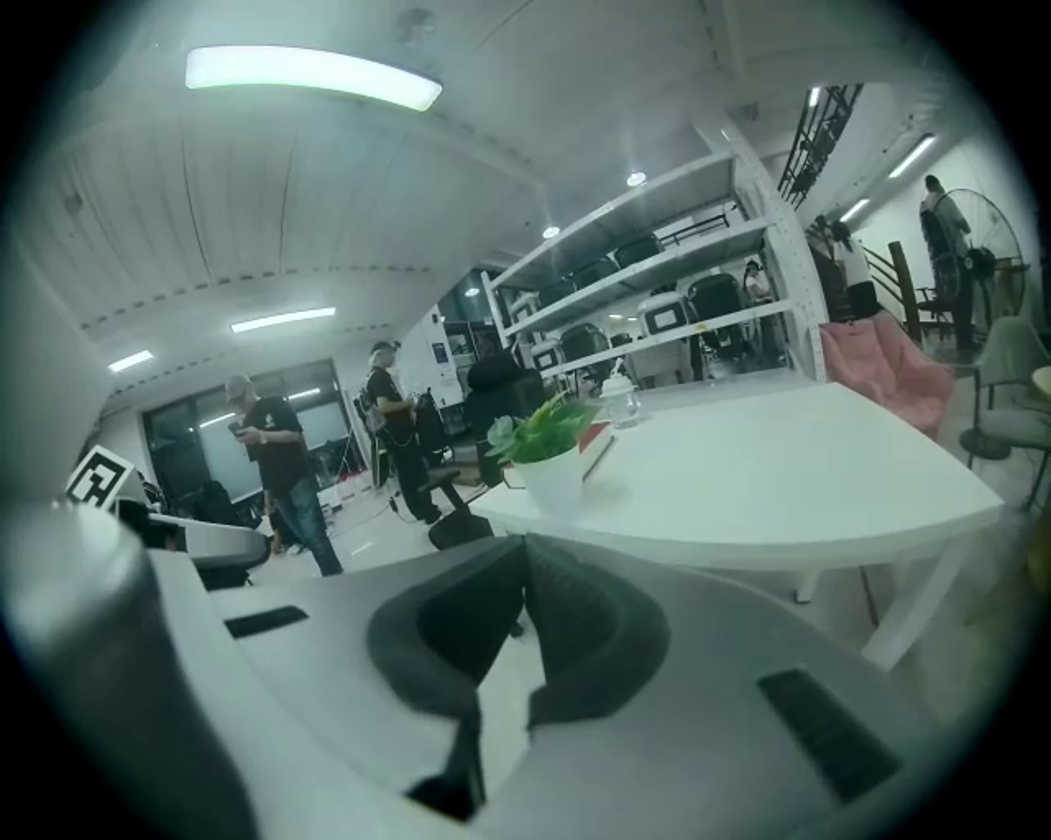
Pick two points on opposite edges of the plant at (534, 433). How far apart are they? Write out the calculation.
Real size ≈ 17.1 cm
Opposite edges: (492, 451), (597, 408)
Apparent size = √((597 - 492)² + (451 - 408)²) = 113 px
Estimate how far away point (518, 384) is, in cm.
113.2
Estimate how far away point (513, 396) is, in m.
1.15
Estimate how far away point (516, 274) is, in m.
1.79
